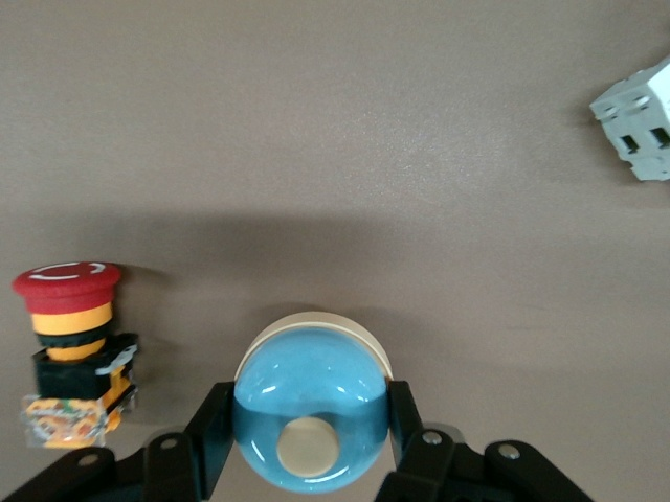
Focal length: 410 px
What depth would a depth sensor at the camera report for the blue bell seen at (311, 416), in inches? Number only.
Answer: 5.1
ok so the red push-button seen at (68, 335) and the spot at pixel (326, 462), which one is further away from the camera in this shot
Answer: red push-button seen at (68, 335)
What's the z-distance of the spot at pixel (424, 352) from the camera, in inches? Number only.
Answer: 7.6
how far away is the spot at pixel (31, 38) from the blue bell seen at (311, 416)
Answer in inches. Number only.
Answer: 7.9
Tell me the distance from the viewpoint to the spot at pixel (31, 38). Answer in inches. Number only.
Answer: 7.0
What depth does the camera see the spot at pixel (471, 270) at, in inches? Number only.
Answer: 7.4
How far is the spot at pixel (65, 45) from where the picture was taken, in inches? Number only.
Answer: 7.0
